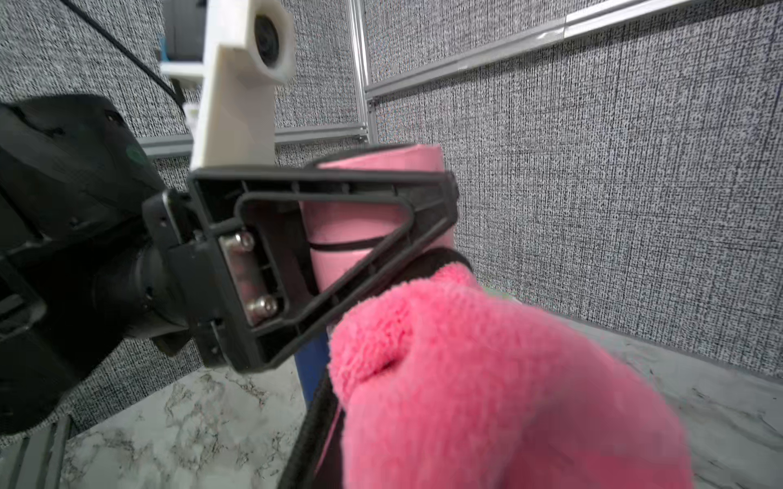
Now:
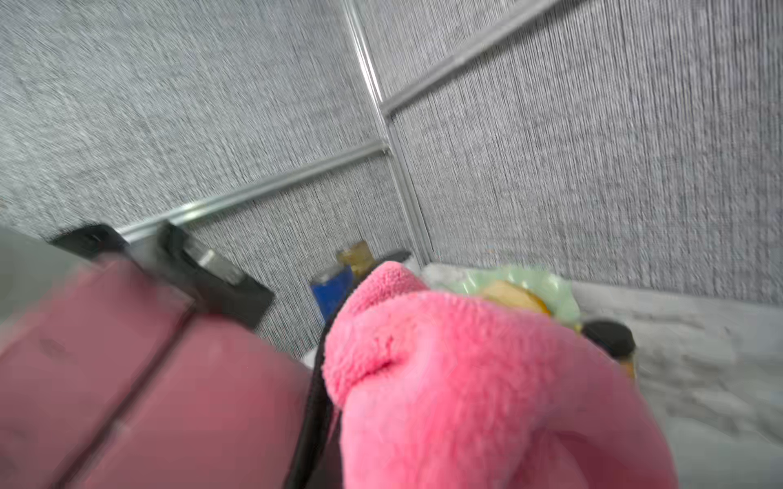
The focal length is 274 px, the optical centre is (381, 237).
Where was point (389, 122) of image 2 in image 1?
[371, 109]
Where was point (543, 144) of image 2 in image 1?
[521, 172]
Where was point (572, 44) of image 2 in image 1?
[570, 83]
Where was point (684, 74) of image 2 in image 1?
[657, 141]
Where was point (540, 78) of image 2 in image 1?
[534, 107]
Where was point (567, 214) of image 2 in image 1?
[528, 243]
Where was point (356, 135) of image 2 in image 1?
[334, 112]
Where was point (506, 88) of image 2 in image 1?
[499, 108]
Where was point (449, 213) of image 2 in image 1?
hidden
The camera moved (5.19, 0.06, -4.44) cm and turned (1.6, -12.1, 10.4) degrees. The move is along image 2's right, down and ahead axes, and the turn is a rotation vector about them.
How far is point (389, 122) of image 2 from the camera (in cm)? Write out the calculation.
In image 1: (371, 109)
Lens distortion: small, but non-square pixels can throw off triangulation
Depth by eye ~ 82.4 cm
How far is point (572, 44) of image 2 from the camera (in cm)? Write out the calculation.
In image 1: (570, 83)
Lens distortion: small, but non-square pixels can throw off triangulation
Depth by eye ~ 43.6 cm
